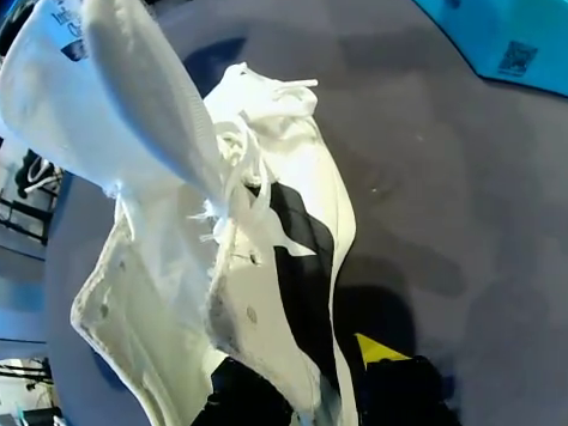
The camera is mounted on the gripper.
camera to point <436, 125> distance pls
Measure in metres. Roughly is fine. about 0.17 m
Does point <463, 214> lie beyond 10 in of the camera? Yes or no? no
